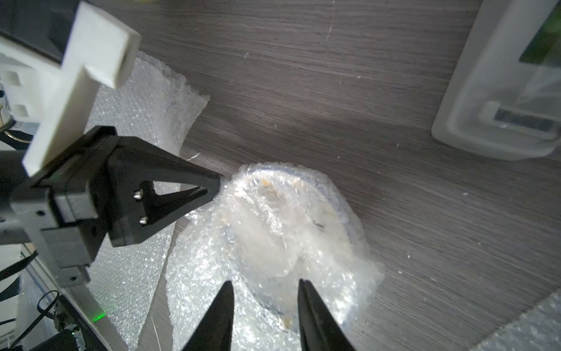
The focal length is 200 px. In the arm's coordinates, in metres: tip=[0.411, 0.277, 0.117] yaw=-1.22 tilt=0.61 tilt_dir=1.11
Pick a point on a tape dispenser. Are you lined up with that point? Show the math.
Tape dispenser: pixel (501, 106)
Going straight down, the gripper lands at: (319, 232)
Error right in the picture ≈ 0.106 m
Error up in the picture ≈ 0.089 m
Picture right, in the arm's axes = (cos(yaw), sin(yaw)) = (cos(-1.22), sin(-1.22)) = (0.344, -0.939)
Picture up, in the arm's axes = (-sin(yaw), cos(yaw)) = (0.939, 0.344)
Move = error right × picture right + error up × picture up = 0.106 × (0.344, -0.939) + 0.089 × (0.939, 0.344) = (0.120, -0.069) m
Goal = tip + move = (0.411, 0.277) + (0.120, -0.069) = (0.531, 0.208) m
Length of the move = √(0.120² + (-0.069)²) = 0.138 m
Lined up (within 0.02 m)? 0.138 ≥ 0.02, so no
